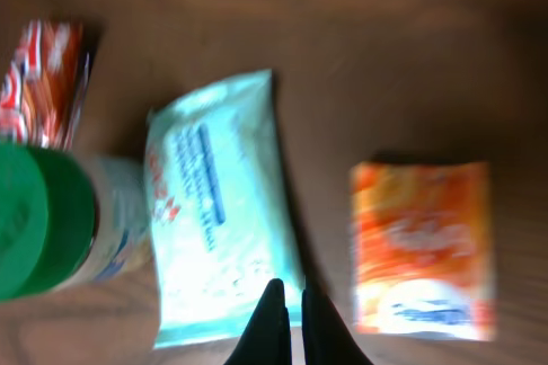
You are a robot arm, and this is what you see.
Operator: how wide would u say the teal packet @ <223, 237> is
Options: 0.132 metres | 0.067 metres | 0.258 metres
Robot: 0.067 metres
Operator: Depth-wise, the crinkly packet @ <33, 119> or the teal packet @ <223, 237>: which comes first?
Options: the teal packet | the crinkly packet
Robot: the teal packet
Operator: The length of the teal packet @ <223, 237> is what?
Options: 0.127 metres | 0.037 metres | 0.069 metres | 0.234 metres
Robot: 0.127 metres
